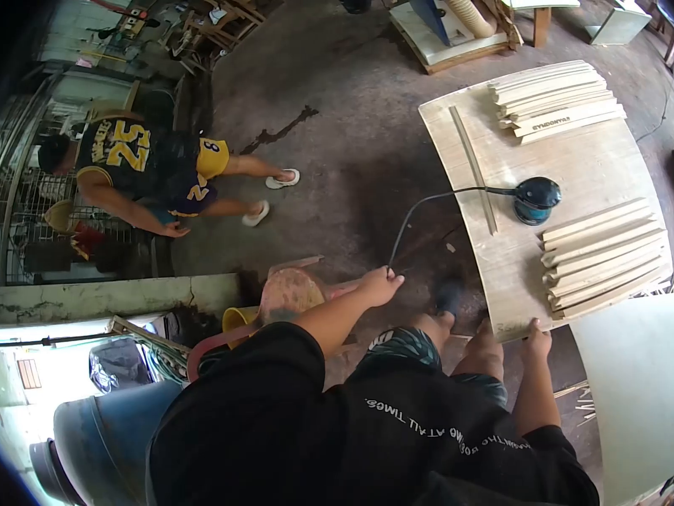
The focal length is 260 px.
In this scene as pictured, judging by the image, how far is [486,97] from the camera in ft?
1.87

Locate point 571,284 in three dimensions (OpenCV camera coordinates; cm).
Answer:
(56.0, 7.2, 42.9)

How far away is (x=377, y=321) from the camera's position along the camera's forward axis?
135.4 cm

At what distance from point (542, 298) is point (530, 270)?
81 mm

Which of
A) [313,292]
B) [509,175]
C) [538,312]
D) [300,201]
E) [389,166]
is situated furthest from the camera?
[300,201]

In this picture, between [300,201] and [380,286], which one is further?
[300,201]

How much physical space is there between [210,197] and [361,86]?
1131 millimetres

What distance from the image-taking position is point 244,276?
194.8cm

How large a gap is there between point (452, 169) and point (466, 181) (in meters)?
0.05

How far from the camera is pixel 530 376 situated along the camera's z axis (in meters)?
0.40

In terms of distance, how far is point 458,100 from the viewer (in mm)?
628

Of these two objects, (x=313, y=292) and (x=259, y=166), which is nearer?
(x=313, y=292)

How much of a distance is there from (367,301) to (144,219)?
1.10m

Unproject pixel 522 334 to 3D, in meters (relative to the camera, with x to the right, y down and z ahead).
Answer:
(0.503, 0.221, 0.548)

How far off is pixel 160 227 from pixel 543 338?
4.932 ft

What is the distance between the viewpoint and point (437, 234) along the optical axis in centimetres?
119.8

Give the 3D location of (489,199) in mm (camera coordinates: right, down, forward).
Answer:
(397, -145, 587)

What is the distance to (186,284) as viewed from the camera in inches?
59.94

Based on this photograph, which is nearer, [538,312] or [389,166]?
[538,312]

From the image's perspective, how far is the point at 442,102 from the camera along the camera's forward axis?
65.7 cm

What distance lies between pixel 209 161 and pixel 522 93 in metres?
1.35

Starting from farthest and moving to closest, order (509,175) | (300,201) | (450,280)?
(300,201), (450,280), (509,175)

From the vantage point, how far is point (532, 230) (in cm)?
52.5
